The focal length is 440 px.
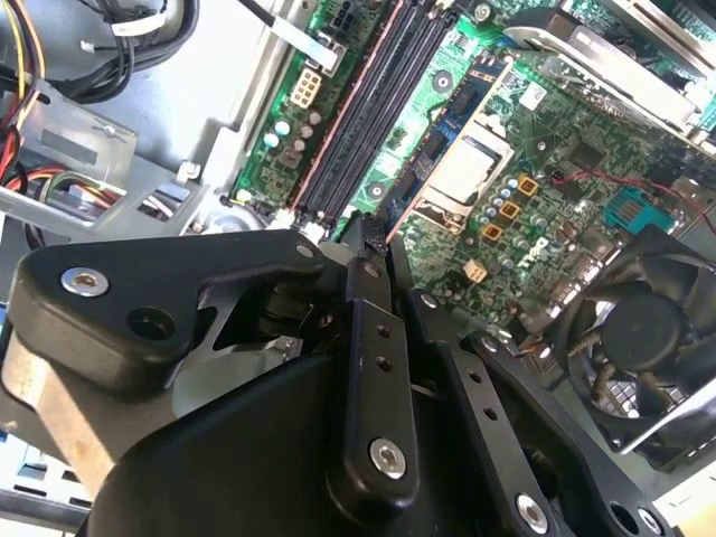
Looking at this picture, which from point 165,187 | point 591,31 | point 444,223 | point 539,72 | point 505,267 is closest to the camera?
point 591,31

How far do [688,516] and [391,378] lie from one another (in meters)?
0.216

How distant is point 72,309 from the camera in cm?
6.4

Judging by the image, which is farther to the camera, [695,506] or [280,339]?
[695,506]

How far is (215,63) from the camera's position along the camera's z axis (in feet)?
0.850

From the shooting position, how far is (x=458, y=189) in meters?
0.280

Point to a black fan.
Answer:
(638,324)

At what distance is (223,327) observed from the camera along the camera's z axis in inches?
3.96

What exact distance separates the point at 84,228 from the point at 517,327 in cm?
28.4

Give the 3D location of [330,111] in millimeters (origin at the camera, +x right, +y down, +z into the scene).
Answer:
(-15, -90, 255)

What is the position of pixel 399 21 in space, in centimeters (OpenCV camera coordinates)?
(2.3, -13.0, 23.3)

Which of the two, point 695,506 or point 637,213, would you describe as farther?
point 637,213

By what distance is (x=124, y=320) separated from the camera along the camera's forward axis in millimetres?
67

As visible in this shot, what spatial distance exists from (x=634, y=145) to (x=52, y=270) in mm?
316

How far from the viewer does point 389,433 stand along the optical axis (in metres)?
0.067

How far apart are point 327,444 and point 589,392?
22.0cm

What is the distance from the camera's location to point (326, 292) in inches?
4.42

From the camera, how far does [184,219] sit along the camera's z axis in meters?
0.240
